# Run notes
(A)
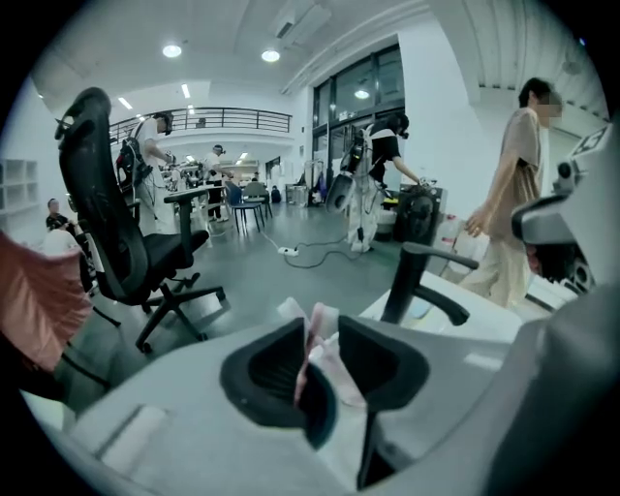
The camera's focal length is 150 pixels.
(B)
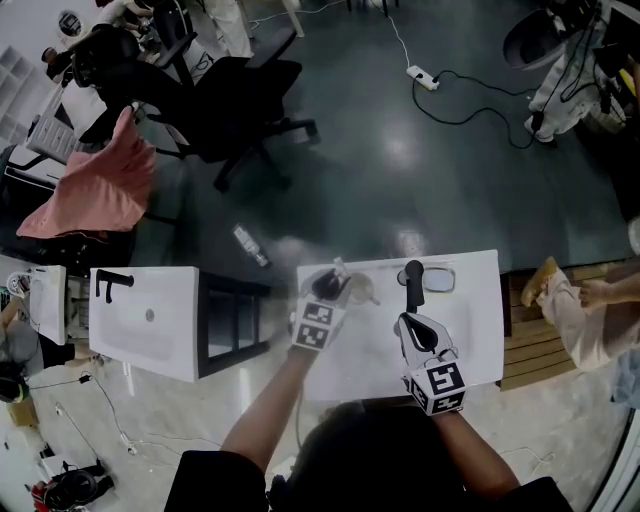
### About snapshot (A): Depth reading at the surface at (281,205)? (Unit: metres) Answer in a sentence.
From the lens, the surface at (281,205) is about 4.52 m away.

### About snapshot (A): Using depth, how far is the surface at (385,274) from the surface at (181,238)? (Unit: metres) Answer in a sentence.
The surface at (385,274) and the surface at (181,238) are 1.47 m apart.

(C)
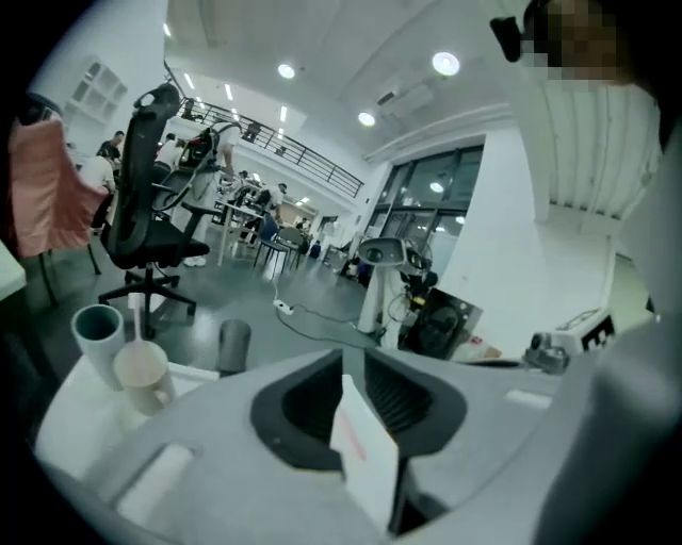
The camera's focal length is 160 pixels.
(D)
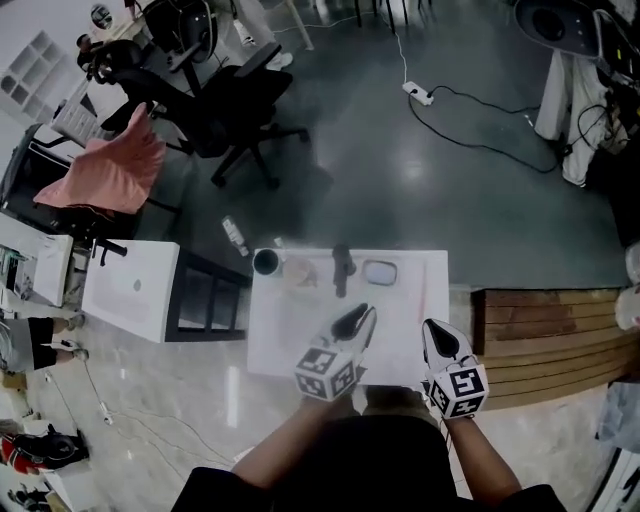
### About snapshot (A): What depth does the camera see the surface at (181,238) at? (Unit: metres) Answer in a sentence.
From where the picture was taken, the surface at (181,238) is about 0.52 m away.

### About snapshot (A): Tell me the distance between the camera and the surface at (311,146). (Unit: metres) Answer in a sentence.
Relative to the camera, the surface at (311,146) sits at a depth of 4.47 m.

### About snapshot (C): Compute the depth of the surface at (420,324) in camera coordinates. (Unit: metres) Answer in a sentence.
As far as I can tell, the surface at (420,324) is 1.86 m from the camera.

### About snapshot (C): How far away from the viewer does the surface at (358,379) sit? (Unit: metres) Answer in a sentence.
The surface at (358,379) sits 1.04 m from the camera.

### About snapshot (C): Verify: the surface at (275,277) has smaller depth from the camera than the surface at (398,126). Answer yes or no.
yes

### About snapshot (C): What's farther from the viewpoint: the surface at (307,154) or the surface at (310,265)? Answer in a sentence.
Of the surface at (307,154) and the surface at (310,265), the more remote from the camera is the surface at (307,154).

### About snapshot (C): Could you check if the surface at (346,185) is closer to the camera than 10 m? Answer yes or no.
yes

